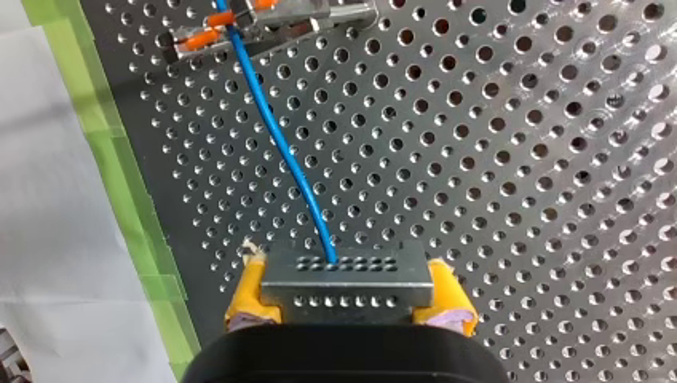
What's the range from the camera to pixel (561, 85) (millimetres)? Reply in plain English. In this image, the depth of pixel (561, 85) is roughly 260 millimetres.
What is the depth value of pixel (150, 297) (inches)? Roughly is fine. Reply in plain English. Measured from the camera, pixel (150, 297) is 17 inches away.
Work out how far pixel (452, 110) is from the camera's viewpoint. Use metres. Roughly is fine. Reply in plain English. Seen from the camera, pixel (452, 110) lies at a depth of 0.28 metres.
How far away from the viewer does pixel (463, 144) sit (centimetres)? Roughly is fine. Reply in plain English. Along the camera's viewing axis, pixel (463, 144) is 29 centimetres out.
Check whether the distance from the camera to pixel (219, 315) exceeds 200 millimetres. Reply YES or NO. YES
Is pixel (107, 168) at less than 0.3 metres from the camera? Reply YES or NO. NO
